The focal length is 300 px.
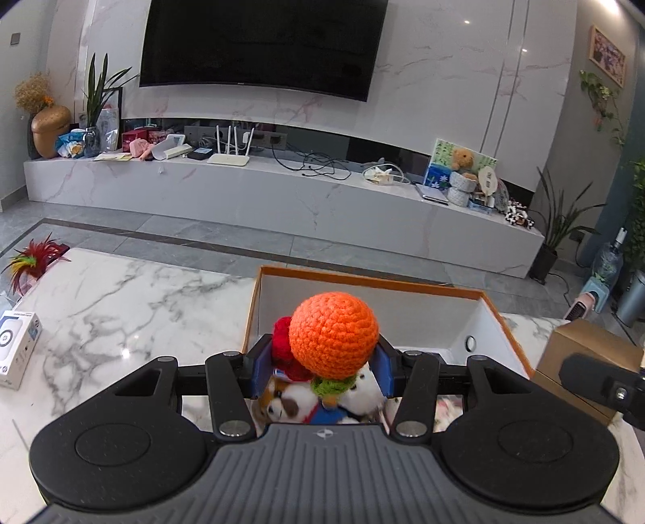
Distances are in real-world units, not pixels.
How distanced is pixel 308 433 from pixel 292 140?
1.637 m

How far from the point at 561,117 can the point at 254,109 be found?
1.856 m

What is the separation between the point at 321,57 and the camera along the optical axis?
3.749 ft

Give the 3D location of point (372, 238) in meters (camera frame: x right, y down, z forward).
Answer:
(0.244, -0.158, 1.499)

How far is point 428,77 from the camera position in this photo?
1.244m

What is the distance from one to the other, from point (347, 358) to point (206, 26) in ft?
5.347

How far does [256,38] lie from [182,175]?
2.511 ft

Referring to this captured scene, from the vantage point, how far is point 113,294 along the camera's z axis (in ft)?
1.292

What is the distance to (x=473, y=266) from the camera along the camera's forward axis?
5.153 ft

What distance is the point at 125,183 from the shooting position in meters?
1.329

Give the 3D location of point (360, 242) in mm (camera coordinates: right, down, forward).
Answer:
(188, -135, 1516)

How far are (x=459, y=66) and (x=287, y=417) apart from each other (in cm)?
169.0

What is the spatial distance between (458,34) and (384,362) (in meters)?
1.725

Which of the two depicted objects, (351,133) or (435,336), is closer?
(435,336)

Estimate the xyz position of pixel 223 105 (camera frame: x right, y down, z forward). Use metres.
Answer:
(-0.530, -0.868, 1.357)

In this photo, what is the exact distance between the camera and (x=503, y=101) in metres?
1.262

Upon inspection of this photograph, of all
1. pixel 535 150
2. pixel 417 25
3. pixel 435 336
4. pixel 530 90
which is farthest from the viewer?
pixel 535 150

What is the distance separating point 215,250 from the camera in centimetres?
127.6

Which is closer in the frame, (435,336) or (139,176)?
(435,336)

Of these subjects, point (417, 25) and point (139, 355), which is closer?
point (139, 355)

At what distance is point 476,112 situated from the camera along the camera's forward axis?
1.320 metres

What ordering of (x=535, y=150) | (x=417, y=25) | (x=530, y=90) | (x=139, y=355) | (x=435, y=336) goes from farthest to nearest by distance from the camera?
(x=535, y=150)
(x=530, y=90)
(x=417, y=25)
(x=435, y=336)
(x=139, y=355)

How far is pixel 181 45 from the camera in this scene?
3.505ft
